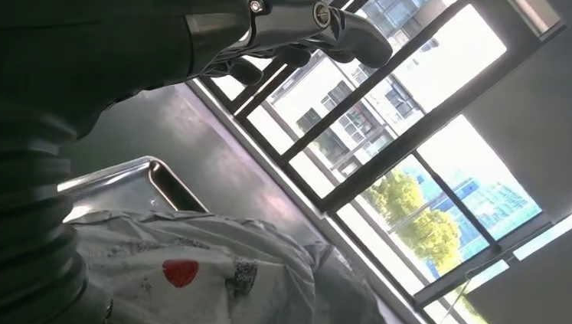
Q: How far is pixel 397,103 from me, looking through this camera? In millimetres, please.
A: ~3735 millimetres
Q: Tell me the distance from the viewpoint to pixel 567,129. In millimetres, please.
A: ~3342 millimetres
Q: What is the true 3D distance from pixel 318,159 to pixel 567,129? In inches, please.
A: ~104.8 inches
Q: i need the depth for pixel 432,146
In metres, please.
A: ~3.783 metres
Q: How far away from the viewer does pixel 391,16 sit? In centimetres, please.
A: ~351.4 centimetres
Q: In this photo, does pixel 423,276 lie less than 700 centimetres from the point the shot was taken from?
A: yes
